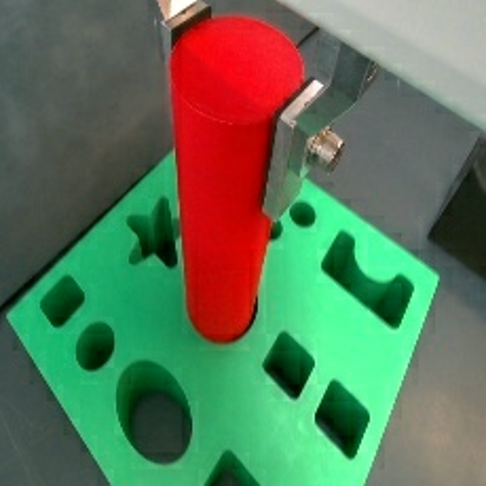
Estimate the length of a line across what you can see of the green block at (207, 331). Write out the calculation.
Real size ≈ 25.1 cm
Edge pixels: (47, 273), (394, 399)
Size in the image = √((394 − 47)² + (399 − 273)²) = 369 px
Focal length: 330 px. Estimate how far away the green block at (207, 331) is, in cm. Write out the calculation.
Distance from the camera = focal length × real size / size in the image = 330 × 25.1 / 369 = 22.4 cm
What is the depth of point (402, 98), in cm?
43.8
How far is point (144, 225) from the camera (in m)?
0.286
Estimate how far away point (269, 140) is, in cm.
11.8
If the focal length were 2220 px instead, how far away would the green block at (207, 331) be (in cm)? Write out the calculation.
Distance from the camera = focal length × real size / size in the image = 2220 × 25.1 / 369 = 151.0 cm
